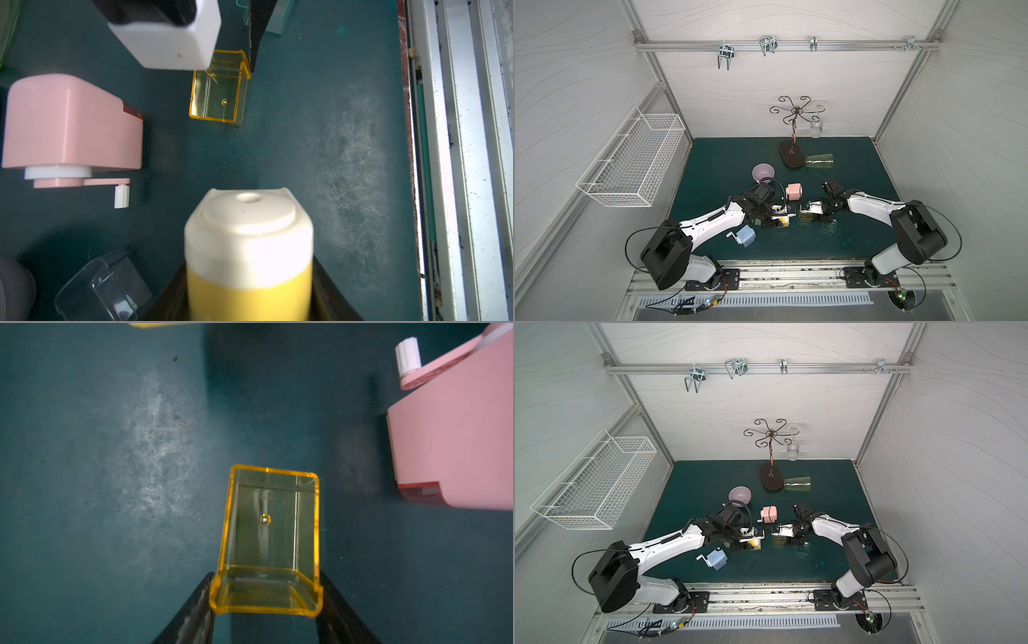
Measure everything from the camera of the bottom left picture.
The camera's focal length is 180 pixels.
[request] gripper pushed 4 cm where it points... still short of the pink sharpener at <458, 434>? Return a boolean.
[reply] False
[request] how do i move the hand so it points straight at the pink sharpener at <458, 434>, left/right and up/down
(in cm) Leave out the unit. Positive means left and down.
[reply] -9.7, -6.7
